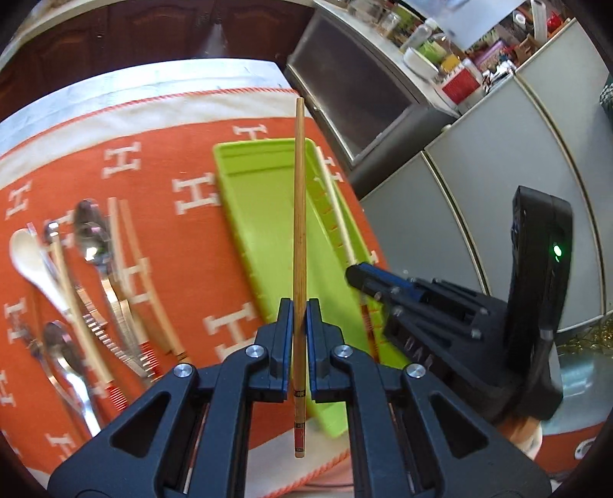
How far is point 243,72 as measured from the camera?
347 mm

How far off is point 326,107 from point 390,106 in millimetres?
269

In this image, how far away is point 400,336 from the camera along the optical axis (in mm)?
100

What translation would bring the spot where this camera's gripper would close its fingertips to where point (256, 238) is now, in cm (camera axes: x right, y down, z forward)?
(-4.6, -3.7, 11.5)

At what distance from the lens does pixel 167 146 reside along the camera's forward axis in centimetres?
23.8

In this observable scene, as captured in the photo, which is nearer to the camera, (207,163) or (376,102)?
(207,163)

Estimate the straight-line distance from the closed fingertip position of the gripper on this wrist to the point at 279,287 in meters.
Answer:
0.110

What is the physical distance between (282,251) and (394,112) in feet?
1.741

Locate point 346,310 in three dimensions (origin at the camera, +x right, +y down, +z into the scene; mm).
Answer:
(53, 79, 258)

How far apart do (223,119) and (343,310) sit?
29.3cm

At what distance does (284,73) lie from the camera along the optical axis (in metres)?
0.865

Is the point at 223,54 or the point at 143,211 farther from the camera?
the point at 223,54

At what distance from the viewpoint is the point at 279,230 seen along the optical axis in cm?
26.0

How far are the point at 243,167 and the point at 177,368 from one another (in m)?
0.233

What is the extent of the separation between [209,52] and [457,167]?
881 mm

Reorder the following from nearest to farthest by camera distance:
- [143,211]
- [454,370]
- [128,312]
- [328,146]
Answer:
[454,370]
[128,312]
[143,211]
[328,146]

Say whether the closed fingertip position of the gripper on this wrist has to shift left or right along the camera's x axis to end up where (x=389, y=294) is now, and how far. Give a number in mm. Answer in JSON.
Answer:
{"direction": "right", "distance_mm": 54}

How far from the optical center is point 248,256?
213mm

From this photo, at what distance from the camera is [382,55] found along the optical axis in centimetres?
46.1

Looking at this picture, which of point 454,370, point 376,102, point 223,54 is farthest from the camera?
point 223,54

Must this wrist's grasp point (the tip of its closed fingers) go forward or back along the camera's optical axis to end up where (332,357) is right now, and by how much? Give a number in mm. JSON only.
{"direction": "back", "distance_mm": 54}

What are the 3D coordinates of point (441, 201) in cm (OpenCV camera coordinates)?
(34.9, -9.9, 50.3)

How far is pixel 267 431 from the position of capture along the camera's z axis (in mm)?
177

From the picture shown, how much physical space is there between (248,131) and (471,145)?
484 millimetres

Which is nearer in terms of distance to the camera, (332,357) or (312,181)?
(332,357)

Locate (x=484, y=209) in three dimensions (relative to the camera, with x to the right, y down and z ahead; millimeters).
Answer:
(425, -73, 417)

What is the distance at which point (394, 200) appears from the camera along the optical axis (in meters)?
0.636
